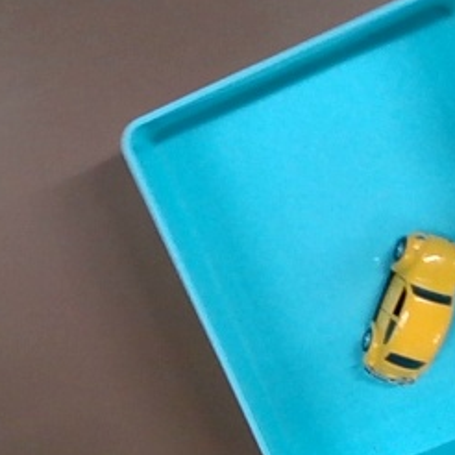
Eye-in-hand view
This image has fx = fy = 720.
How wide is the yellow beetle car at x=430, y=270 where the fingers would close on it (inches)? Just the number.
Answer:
1.8
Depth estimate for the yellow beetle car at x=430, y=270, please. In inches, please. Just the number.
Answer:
19.4
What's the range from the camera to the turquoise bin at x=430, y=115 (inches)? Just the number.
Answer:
19.8
